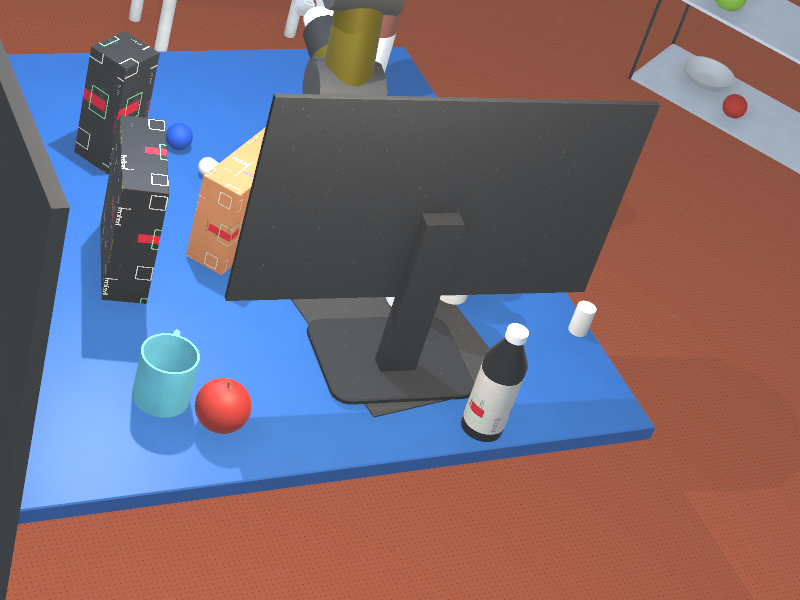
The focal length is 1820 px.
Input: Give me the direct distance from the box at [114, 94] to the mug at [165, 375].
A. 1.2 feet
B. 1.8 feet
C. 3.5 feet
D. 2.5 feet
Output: B. 1.8 feet
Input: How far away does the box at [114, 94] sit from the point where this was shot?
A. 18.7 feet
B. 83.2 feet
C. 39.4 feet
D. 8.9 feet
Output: D. 8.9 feet
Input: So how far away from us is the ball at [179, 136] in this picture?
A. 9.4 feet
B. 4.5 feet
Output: A. 9.4 feet
